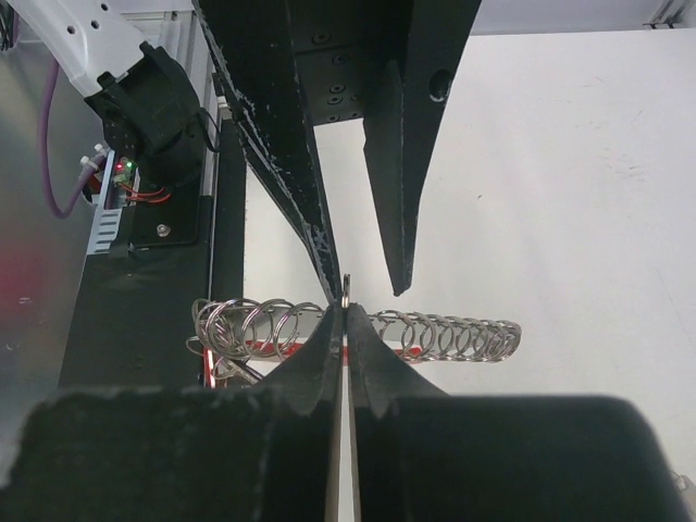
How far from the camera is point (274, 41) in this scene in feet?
0.350

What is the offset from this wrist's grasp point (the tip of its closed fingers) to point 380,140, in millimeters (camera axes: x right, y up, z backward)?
(13, 65, -10)

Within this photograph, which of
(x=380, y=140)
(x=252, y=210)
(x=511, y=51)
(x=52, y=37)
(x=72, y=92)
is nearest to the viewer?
(x=380, y=140)

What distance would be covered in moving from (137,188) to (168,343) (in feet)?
0.637

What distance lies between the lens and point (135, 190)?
0.477 m

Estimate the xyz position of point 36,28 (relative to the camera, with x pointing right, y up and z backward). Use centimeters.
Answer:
(-24.3, 18.4, -32.7)

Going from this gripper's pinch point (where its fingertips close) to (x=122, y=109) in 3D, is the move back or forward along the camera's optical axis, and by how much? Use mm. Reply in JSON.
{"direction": "forward", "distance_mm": 204}

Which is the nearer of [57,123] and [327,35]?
[327,35]

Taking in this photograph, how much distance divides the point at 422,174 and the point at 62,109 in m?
0.584

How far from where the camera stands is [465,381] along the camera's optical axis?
0.396 m

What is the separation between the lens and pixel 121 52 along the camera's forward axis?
0.349 metres

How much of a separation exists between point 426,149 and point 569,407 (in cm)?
11.9

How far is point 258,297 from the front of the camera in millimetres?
430

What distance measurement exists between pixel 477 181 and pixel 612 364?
9.49 inches

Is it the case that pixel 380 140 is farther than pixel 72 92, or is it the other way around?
pixel 72 92

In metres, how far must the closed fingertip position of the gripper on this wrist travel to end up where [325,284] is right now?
0.017

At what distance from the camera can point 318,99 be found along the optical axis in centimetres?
16.0

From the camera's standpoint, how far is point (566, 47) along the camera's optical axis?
24.28 inches

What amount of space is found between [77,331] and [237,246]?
0.173m

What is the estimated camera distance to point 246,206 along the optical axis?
18.88 inches

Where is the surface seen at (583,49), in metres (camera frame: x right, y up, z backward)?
(0.343, 0.318, -0.615)

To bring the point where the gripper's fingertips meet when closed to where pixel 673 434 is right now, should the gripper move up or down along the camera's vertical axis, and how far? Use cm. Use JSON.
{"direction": "down", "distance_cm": 13.4}

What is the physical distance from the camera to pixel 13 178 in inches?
19.20

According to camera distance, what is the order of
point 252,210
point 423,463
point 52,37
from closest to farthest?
1. point 423,463
2. point 52,37
3. point 252,210

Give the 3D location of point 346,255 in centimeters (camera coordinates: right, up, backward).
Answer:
(-0.3, 1.2, -45.3)

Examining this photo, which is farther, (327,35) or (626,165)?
(626,165)

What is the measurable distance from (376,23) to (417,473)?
0.444 ft
